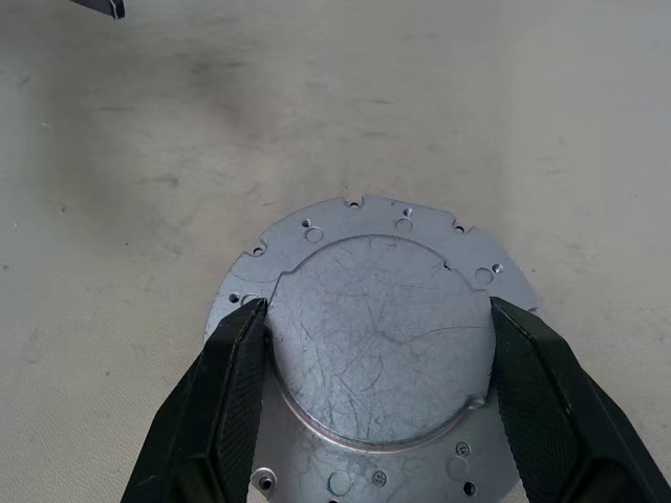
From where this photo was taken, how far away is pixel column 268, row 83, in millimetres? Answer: 196 millimetres
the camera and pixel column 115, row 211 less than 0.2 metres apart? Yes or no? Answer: Yes
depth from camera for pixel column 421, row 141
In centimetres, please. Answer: 17.3 centimetres
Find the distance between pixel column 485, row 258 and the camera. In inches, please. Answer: 4.2 inches
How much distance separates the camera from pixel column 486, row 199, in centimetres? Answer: 15.7 centimetres
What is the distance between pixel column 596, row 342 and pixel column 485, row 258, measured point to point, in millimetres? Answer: 55 millimetres
